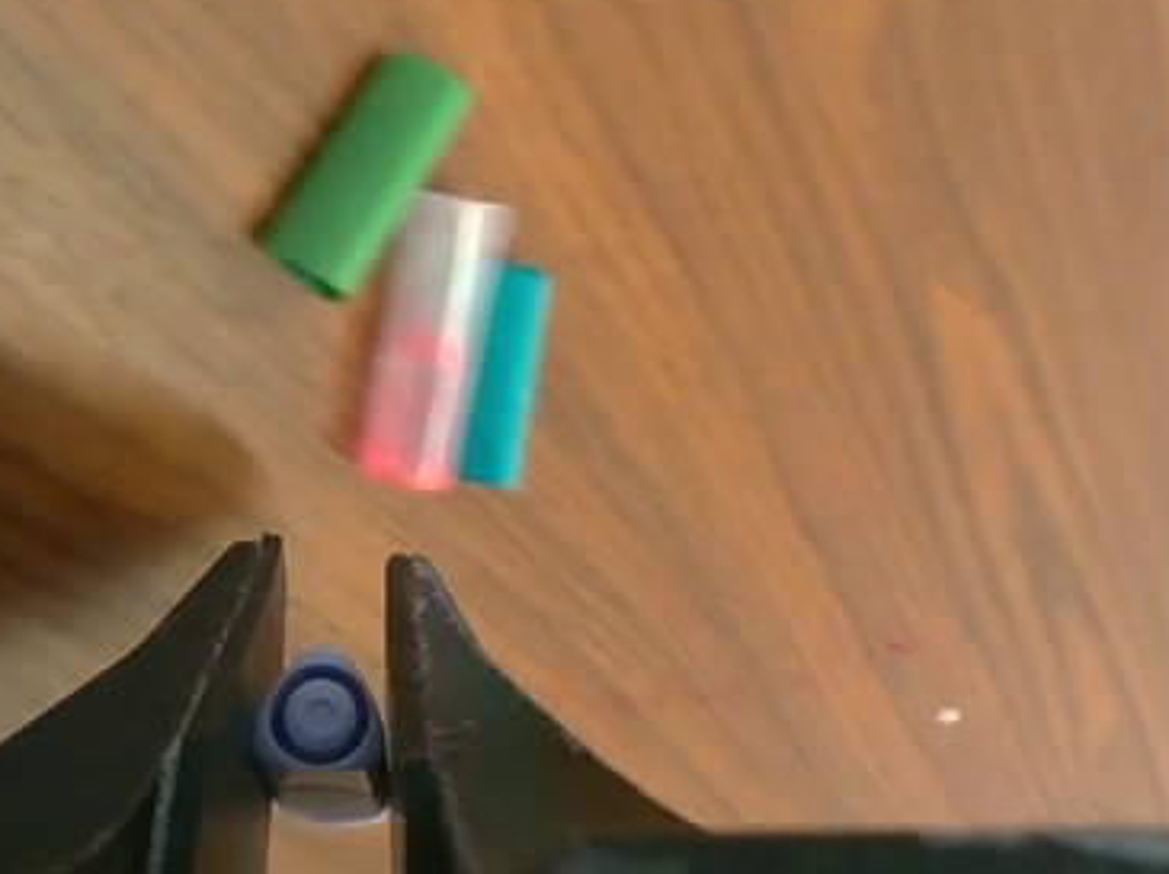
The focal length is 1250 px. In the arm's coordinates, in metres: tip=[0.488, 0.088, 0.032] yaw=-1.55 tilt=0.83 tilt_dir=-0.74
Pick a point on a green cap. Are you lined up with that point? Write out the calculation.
Green cap: at (366, 174)
Spot straight below the gripper: (251, 529)
Gap right in the picture ≈ 0.011 m
Gap up in the picture ≈ 0.046 m
Picture right, in the arm's axes = (cos(yaw), sin(yaw)) = (cos(-1.55), sin(-1.55)) = (0.021, -1.000)
Picture up, in the arm's axes = (-sin(yaw), cos(yaw)) = (1.000, 0.021)
Move = gap right · picture right + gap up · picture up = 0.011 · (0.021, -1.000) + 0.046 · (1.000, 0.021) = (0.046, -0.010) m
New position = tip + move = (0.488, 0.088) + (0.046, -0.010) = (0.534, 0.078) m
Distance to move = √(0.046² + (-0.010)²) = 0.047 m
Lined up (within 0.02 m)? 0.047 ≥ 0.02, so no
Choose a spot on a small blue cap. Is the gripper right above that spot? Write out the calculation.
Small blue cap: at (318, 721)
Spot straight below the gripper: (251, 529)
Gap right in the picture ≈ -0.017 m (measured in the arm's xy plane; from this camera angle, the point appears right of the landing spot)
Gap up in the picture ≈ -0.002 m
Picture right, in the arm's axes = (cos(yaw), sin(yaw)) = (cos(-1.55), sin(-1.55)) = (0.021, -1.000)
Picture up, in the arm's axes = (-sin(yaw), cos(yaw)) = (1.000, 0.021)
Move = gap right · picture right + gap up · picture up = -0.017 · (0.021, -1.000) + (-0.002) · (1.000, 0.021) = (-0.002, 0.017) m
New position = tip + move = (0.488, 0.088) + (-0.002, 0.017) = (0.486, 0.105) m
Distance to move = √((-0.002)² + 0.017²) = 0.017 m
Lined up (within 0.02 m)? 0.017 < 0.02, so yes
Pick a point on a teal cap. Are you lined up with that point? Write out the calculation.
Teal cap: at (507, 376)
Spot straight below the gripper: (251, 529)
Gap right in the picture ≈ 0.034 m
Gap up in the picture ≈ 0.017 m
Picture right, in the arm's axes = (cos(yaw), sin(yaw)) = (cos(-1.55), sin(-1.55)) = (0.021, -1.000)
Picture up, in the arm's axes = (-sin(yaw), cos(yaw)) = (1.000, 0.021)
Move = gap right · picture right + gap up · picture up = 0.034 · (0.021, -1.000) + 0.017 · (1.000, 0.021) = (0.018, -0.034) m
New position = tip + move = (0.488, 0.088) + (0.018, -0.034) = (0.506, 0.054) m
Distance to move = √(0.018² + (-0.034)²) = 0.038 m
Lined up (within 0.02 m)? 0.038 ≥ 0.02, so no
